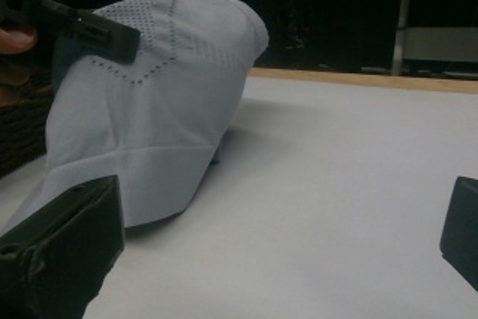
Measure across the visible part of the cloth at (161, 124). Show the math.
True span ~ 13.1 cm
Opposite edges: (56, 96), (220, 141)
Apparent span = sqrt((220 - 56)**2 + (141 - 96)**2) = 170 px
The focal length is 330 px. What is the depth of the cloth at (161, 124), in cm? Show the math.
Depth = focal length * true span / apparent span = 330 * 13.1 / 170 = 25.4 cm
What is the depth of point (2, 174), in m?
0.36
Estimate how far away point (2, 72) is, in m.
0.24
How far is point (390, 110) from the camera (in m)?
0.38
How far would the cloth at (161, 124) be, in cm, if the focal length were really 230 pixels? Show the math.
Depth = focal length * true span / apparent span = 230 * 13.1 / 170 = 17.7 cm
